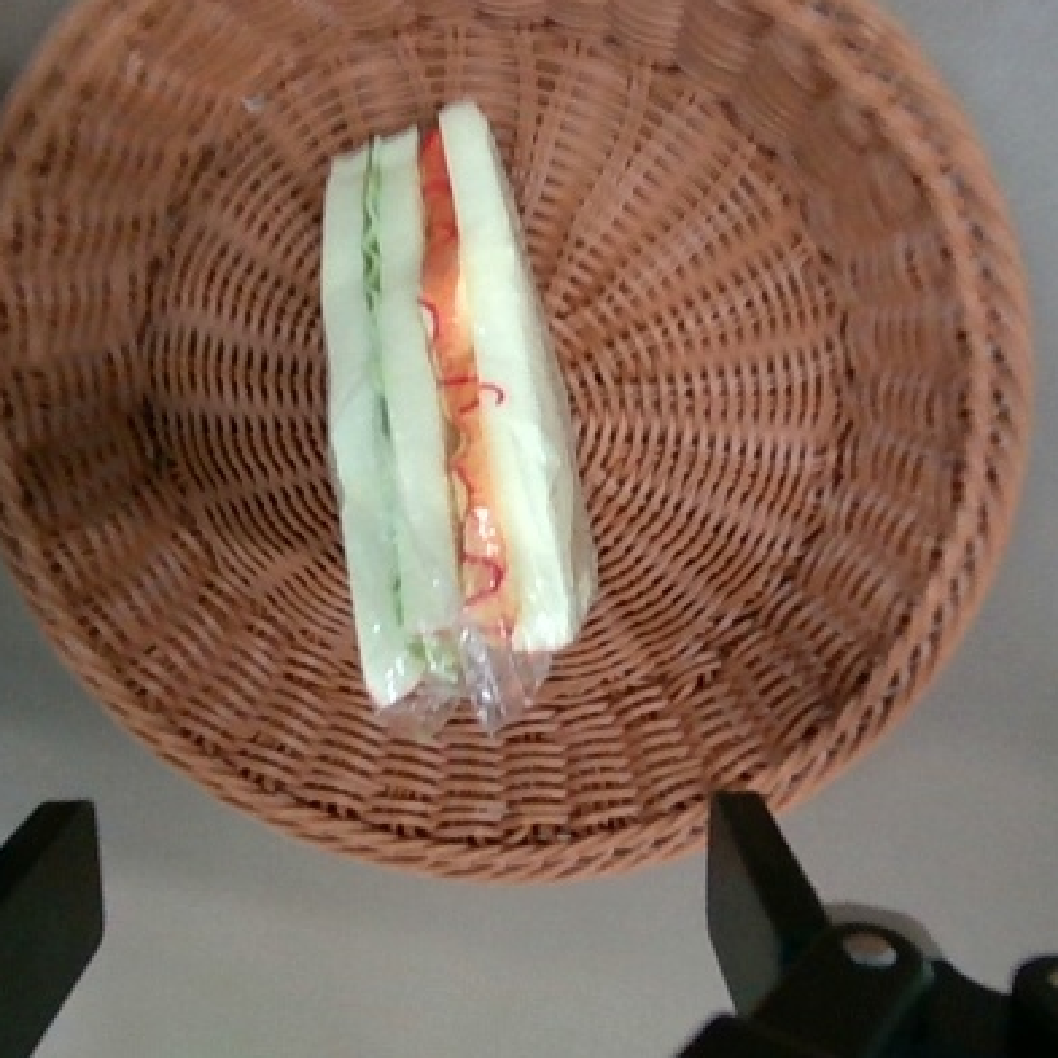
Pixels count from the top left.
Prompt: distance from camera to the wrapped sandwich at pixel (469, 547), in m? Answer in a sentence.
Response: As far as I can tell, the wrapped sandwich at pixel (469, 547) is 0.225 m from the camera.

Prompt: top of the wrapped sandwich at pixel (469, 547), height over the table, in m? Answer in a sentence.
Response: Measured up from the table, the highest point of the wrapped sandwich at pixel (469, 547) is at 0.129 m.

